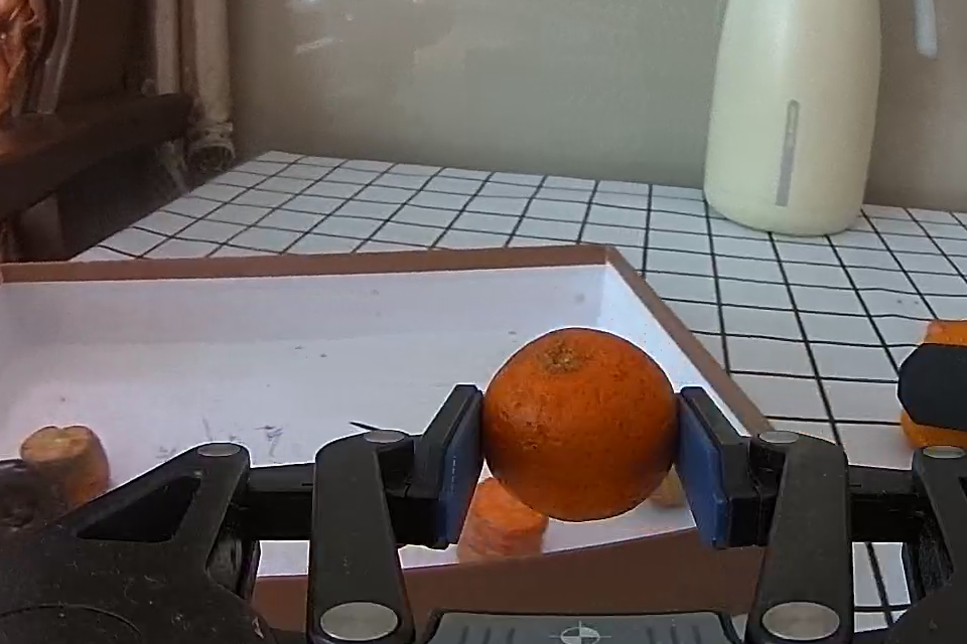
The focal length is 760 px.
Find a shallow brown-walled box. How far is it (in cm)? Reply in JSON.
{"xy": [281, 356], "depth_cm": 34.0}
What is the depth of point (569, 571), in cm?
18.3
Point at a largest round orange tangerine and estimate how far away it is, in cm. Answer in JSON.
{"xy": [578, 416], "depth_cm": 13.1}
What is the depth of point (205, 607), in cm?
5.8
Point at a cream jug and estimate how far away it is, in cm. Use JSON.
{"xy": [796, 61], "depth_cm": 52.2}
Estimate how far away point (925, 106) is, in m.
0.646
